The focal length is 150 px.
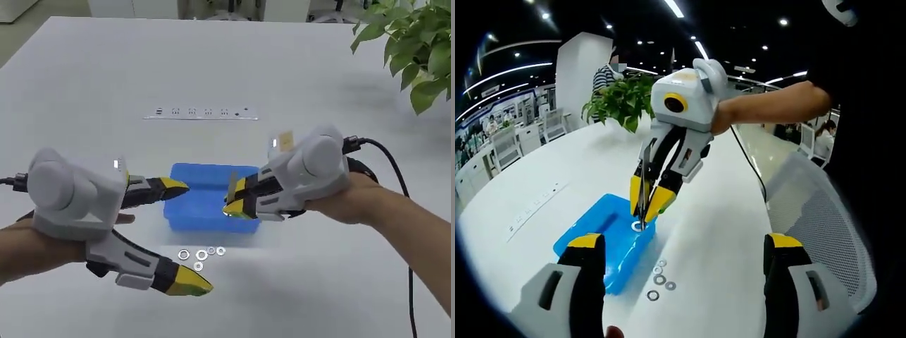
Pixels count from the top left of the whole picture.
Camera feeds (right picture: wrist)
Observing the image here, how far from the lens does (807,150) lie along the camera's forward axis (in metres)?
1.59

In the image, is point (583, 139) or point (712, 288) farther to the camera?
point (583, 139)

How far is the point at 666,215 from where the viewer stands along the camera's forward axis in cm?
31.3

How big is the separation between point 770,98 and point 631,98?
51.7 centimetres

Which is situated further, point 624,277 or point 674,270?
point 674,270

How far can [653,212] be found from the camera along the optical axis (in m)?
0.16

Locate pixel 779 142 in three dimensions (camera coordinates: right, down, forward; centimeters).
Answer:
(292.4, -83.9, 385.8)

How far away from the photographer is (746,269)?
200mm

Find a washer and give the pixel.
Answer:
(638,226)

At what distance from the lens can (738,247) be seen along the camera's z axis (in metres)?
0.24

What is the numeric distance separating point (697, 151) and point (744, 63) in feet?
18.26

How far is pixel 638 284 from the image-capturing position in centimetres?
17.0

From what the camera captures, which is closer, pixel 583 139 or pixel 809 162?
pixel 809 162

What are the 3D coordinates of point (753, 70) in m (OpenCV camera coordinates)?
(2.558, -3.637, 4.132)

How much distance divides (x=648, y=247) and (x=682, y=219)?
96mm

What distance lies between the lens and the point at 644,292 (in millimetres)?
160

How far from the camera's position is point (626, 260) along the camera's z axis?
0.545ft

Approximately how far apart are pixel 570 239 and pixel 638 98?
593 millimetres
